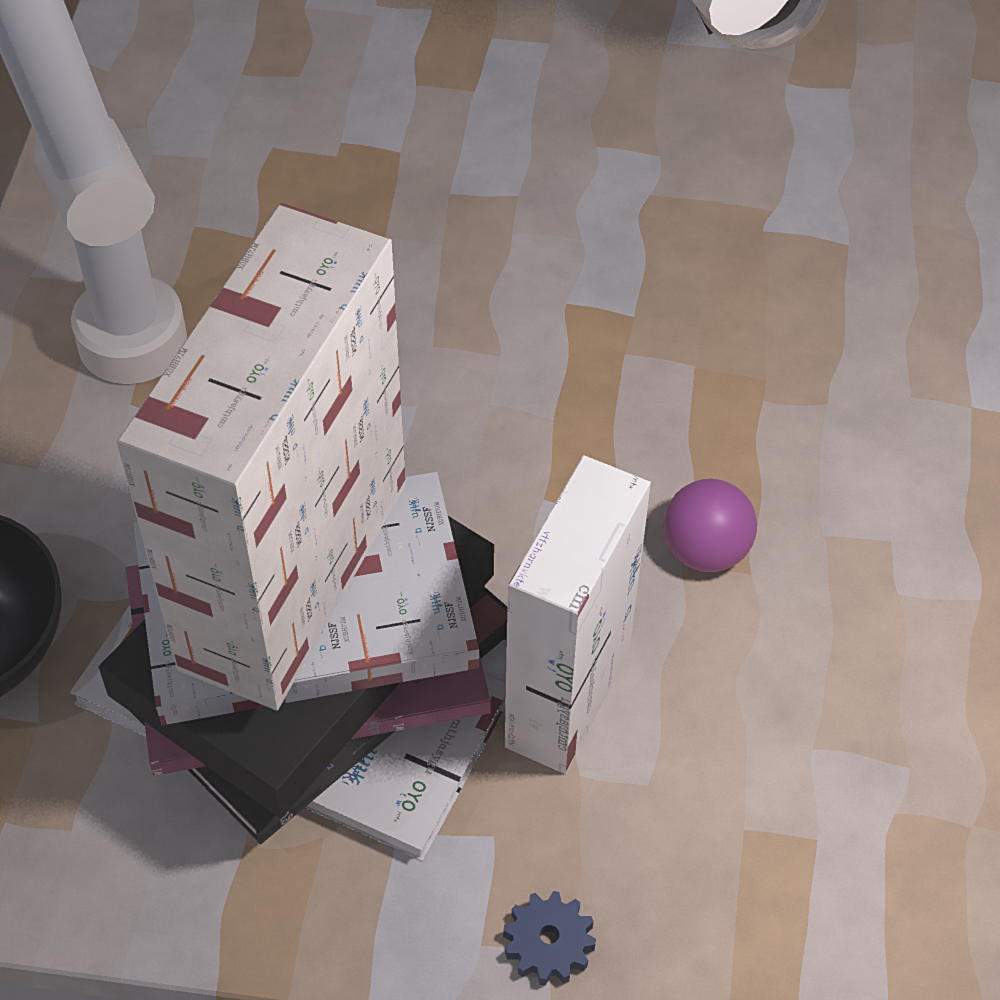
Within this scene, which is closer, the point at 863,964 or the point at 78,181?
the point at 863,964

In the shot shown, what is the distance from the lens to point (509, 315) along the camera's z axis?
1296mm

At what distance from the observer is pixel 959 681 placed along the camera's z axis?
1.138 m

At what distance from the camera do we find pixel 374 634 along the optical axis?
1.035 metres

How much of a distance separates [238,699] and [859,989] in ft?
1.206

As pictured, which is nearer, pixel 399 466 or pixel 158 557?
pixel 158 557

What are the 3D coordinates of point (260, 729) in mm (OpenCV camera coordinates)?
(-128, 123, 1026)

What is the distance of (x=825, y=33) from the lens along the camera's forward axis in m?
1.456

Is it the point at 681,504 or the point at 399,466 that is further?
the point at 681,504

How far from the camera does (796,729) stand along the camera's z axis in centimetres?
111.9

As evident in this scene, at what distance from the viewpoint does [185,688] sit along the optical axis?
1015 millimetres

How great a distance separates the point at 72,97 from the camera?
106.7cm

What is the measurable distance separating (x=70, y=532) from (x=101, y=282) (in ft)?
0.515

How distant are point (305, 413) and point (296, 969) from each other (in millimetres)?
328

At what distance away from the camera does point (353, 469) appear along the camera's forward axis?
988 millimetres

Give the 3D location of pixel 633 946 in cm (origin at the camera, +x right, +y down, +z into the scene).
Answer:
(7.3, 24.3, 104.3)

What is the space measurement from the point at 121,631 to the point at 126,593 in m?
0.039

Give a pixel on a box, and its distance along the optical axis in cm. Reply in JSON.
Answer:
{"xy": [271, 453], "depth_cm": 86.6}
